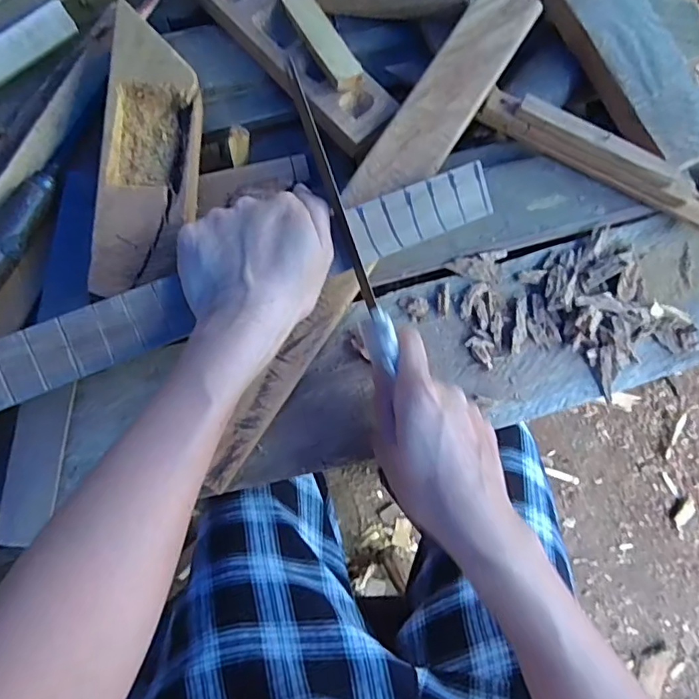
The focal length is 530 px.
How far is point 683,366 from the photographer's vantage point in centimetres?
41.8

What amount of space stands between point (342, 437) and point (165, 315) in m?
0.158

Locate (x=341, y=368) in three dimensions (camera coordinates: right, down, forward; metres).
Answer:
(-0.006, 0.014, 0.401)

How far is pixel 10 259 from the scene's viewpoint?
1.198ft

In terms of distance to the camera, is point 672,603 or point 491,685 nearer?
point 491,685

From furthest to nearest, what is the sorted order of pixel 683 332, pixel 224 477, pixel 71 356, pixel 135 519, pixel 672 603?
1. pixel 672 603
2. pixel 683 332
3. pixel 224 477
4. pixel 71 356
5. pixel 135 519

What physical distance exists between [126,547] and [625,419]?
1.085m

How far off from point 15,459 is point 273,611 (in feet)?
0.741

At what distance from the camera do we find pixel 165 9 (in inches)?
19.41

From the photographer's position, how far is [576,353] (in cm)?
41.2

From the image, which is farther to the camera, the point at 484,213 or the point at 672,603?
the point at 672,603

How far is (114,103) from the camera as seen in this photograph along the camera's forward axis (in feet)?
1.189

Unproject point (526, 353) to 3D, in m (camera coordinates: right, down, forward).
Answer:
(0.133, 0.002, 0.410)

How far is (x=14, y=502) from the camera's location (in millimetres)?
367

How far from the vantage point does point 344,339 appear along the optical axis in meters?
0.400

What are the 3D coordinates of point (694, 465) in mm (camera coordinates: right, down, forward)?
(670, 224, 1088)

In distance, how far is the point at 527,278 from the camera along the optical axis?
415mm

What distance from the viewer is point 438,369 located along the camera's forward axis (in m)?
0.405

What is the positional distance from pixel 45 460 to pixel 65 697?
0.682 ft

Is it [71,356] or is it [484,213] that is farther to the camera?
[484,213]

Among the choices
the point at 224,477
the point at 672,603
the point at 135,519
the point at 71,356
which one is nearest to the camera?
the point at 135,519

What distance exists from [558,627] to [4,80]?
541mm

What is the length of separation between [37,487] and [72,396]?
6.7 cm
